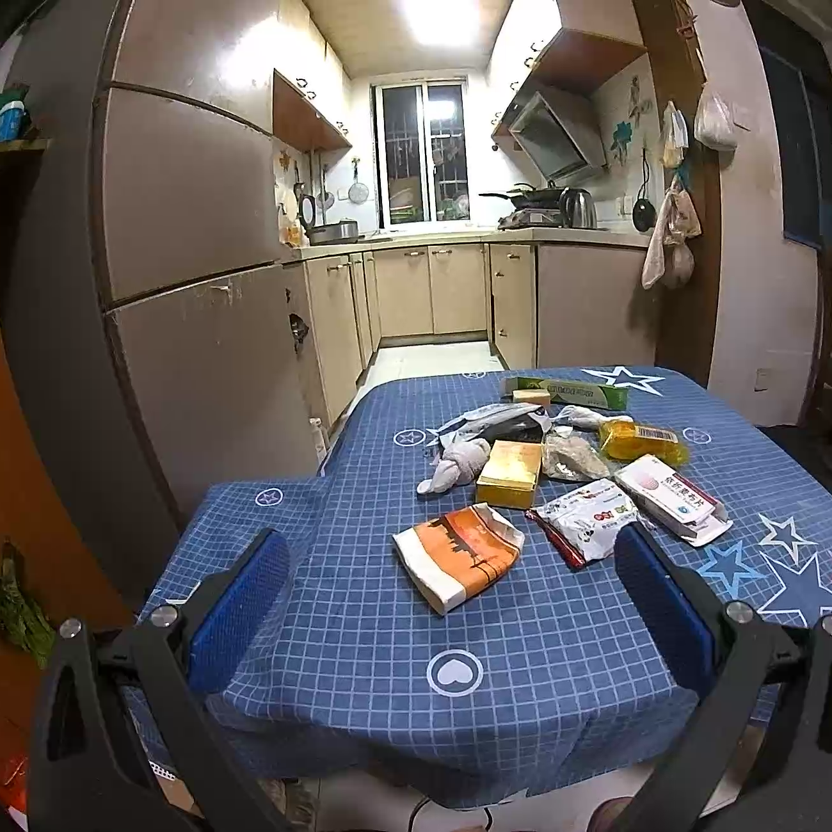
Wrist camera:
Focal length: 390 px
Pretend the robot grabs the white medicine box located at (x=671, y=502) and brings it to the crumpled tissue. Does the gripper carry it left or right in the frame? left
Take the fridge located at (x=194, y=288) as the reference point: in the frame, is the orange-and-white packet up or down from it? down
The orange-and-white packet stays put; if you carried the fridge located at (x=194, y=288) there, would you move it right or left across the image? right
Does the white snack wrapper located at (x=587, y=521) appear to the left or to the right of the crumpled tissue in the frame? right
